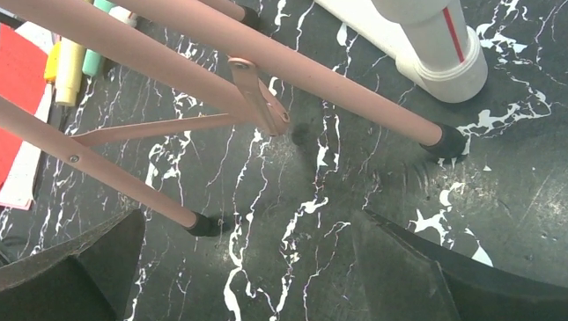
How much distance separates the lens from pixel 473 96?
0.772 feet

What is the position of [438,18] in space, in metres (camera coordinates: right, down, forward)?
(0.061, -0.057, 0.158)

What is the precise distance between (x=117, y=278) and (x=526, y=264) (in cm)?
20.9

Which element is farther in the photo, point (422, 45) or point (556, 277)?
point (556, 277)

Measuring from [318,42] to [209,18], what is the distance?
19.5cm

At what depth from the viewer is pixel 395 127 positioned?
0.204 meters

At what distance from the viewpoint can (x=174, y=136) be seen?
0.388 meters

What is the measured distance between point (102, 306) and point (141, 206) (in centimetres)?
30.9

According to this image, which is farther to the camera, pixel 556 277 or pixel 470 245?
pixel 470 245

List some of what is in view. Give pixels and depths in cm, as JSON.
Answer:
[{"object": "tripod legs", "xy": [143, 36], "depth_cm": 17.5}, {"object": "folder", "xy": [17, 64], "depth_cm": 62.0}]

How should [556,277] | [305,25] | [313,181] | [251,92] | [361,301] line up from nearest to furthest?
1. [251,92]
2. [556,277]
3. [361,301]
4. [313,181]
5. [305,25]

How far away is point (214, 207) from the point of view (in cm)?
34.0

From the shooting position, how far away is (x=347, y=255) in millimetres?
267

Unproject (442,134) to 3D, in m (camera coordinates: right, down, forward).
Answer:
(0.089, -0.014, 0.225)

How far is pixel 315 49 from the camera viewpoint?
317mm

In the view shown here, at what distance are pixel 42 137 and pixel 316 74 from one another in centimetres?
13.9

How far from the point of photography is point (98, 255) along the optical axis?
0.101 metres

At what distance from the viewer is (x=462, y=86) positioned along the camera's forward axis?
0.724ft
